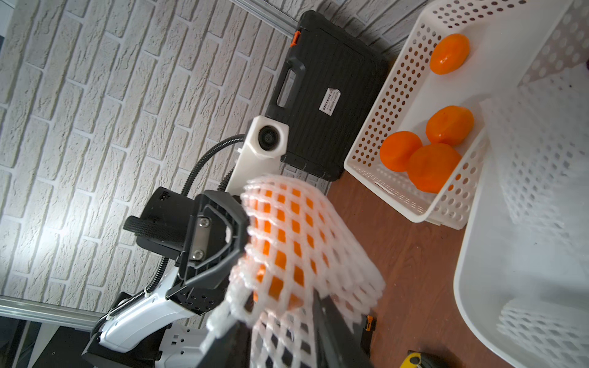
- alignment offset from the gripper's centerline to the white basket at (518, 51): Right 32.7 centimeters; up 10.9 centimeters
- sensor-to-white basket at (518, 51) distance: 29.0 centimeters
